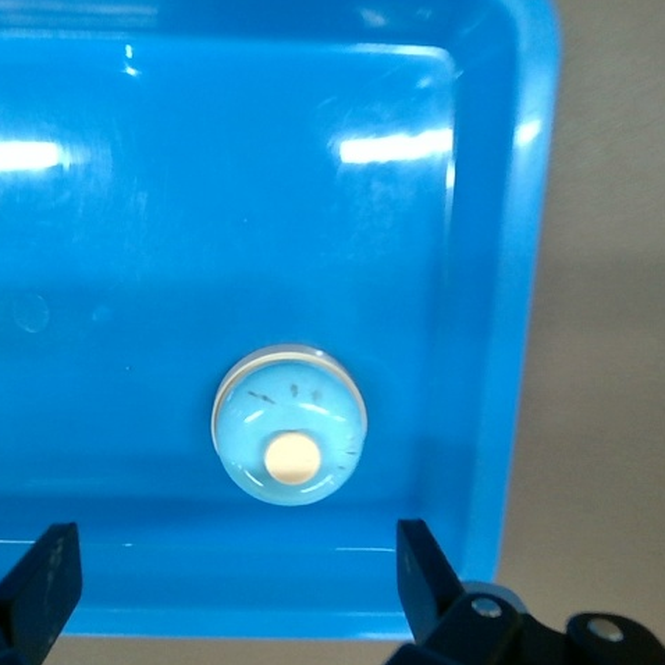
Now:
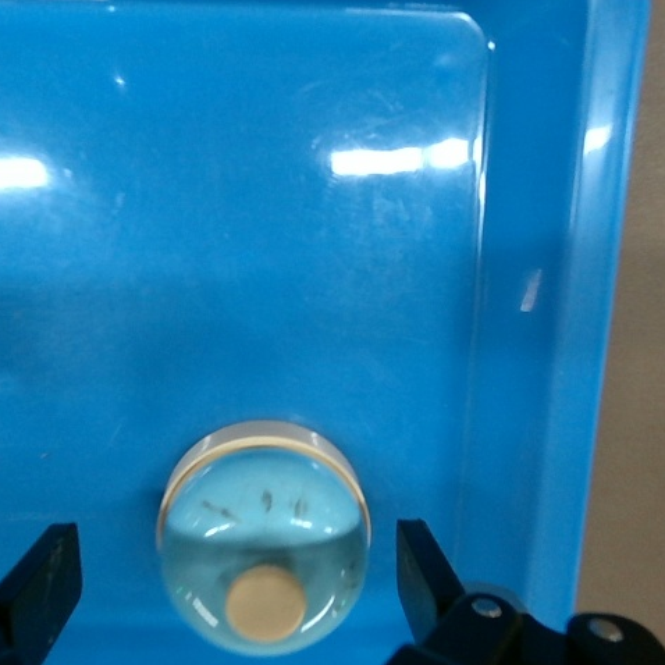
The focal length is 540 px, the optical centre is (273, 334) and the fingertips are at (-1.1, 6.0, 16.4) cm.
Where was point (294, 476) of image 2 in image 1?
[313, 376]
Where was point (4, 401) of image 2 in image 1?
[101, 326]
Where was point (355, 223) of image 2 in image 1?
[358, 200]
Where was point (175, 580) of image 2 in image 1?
[229, 446]
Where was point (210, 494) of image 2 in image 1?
[254, 386]
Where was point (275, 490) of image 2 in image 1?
[299, 384]
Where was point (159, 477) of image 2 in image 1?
[212, 384]
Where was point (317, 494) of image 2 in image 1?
[328, 388]
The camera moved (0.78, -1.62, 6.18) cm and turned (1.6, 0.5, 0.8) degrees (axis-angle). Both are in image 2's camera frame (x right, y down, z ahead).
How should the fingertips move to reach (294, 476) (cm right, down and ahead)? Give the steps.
Match in image 1: (313, 376)
Lens distortion: small
With the camera's turn undone = (313, 376) rotated by (-1.6, -0.5, -0.8) degrees = (309, 391)
Disparity in y = 391 - 476 = -85 px
Pixels from centre = 391 - 334 = 57 px
Depth = (focal length × move down - pixels from centre × move ahead) / disparity = (540 × (-1.62) - 57 × 6.18) / (-85) = (-874.8 - 352.26) / (-85) = -1227.06 / (-85) = 14.4 cm
Right of the camera = (x - centre x) × depth / focal length = (294 - 273) × 14.4 / 540 = 0.6 cm
Down from the camera = (y - centre y) × depth / focal length = (476 - 334) × 14.4 / 540 = 3.8 cm
Offset = (right, down, depth) - fingertips = (0.6, 3.8, 14.4) - (-1.1, 6.0, 16.4) = (1.7, -2.2, -2.0) cm
Would closing now pinch that exact spot? no
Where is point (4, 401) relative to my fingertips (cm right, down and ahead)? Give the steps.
Match in image 1: (101, 326)
Lens distortion: small
With the camera's turn undone = (101, 326) rotated by (-1.6, -0.5, -0.8) degrees = (96, 344)
Disparity in x = 96 - 4 = 92 px
Pixels from centre = 96 - 273 = -177 px
Depth = (focal length × move right - pixels from centre × move ahead) / disparity = (540 × 0.78 - (-177) × 6.18) / 92 = (421.2 - (-1093.86)) / 92 = 1515.06 / 92 = 16.5 cm
Right of the camera = (x - centre x) × depth / focal length = (4 - 273) × 16.5 / 540 = -8.2 cm
Down from the camera = (y - centre y) × depth / focal length = (401 - 334) × 16.5 / 540 = 2.0 cm
Offset = (right, down, depth) - fingertips = (-8.2, 2.0, 16.5) - (-1.1, 6.0, 16.4) = (-7.1, -4.0, 0.1) cm
Would closing now pinch that exact spot? no
